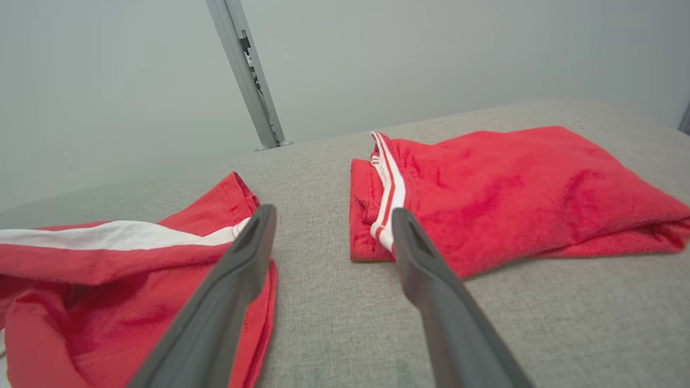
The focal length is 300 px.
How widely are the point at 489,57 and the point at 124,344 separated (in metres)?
0.751

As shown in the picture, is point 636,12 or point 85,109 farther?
point 85,109

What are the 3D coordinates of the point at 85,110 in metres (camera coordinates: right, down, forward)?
(-0.650, -0.210, 0.698)

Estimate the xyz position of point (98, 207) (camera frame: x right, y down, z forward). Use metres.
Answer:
(-0.331, 0.018, 0.377)

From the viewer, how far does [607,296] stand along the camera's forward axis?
16.5 centimetres

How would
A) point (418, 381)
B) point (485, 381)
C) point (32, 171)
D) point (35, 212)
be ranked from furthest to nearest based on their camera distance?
point (32, 171) → point (35, 212) → point (418, 381) → point (485, 381)

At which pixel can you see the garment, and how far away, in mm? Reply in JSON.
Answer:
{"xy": [103, 274], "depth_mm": 188}

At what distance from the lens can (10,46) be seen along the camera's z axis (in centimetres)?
60.7

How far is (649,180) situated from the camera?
9.26 inches

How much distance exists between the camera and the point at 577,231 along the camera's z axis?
0.187 m

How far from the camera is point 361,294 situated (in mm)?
191

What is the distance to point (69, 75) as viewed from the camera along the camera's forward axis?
64.8 cm

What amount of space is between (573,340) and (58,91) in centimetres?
101.9

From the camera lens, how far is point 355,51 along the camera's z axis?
2.073 ft

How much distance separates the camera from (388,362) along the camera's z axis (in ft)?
0.516

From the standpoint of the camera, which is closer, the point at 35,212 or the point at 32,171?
the point at 35,212

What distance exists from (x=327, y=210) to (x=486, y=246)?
0.133m

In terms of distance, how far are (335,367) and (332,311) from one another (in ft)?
0.110
